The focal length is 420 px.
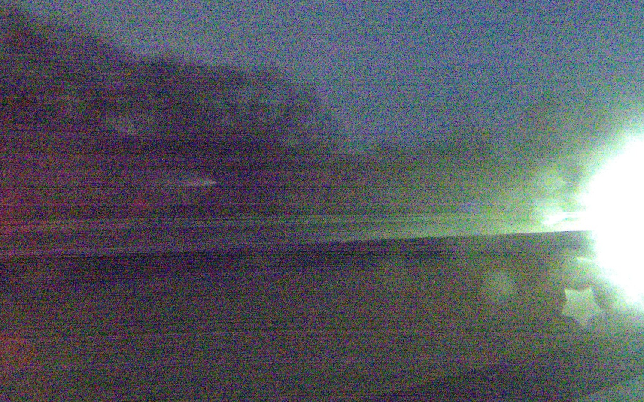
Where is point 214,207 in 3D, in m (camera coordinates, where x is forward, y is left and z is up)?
(27.25, 6.68, -0.37)

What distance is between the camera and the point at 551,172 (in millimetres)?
41740

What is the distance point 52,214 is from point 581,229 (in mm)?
24938

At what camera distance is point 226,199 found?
90.4 feet

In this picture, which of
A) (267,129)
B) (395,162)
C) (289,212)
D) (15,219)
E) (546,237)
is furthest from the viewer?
(267,129)

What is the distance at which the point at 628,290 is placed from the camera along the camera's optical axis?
509 cm

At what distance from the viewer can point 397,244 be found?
602 cm

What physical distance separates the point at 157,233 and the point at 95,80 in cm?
1636

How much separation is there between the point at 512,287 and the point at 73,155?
2468 centimetres

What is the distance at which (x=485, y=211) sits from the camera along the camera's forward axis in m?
34.9

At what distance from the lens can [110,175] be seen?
2456 cm

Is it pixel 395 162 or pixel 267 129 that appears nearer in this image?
pixel 395 162

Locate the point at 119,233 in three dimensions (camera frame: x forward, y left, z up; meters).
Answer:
(23.17, 10.50, -1.60)

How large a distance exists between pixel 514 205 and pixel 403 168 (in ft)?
44.1

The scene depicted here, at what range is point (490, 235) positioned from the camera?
6.85 meters

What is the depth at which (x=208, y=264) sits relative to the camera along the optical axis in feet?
16.0

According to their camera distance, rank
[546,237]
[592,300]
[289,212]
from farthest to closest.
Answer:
[289,212]
[546,237]
[592,300]

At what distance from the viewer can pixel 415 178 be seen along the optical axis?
112 feet

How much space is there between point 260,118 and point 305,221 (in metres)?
15.5

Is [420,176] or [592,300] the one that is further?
[420,176]

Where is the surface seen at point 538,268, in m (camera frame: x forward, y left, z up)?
(4.36, -2.32, -0.70)

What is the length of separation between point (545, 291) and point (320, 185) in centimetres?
2648

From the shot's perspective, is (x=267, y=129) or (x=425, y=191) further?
(x=267, y=129)
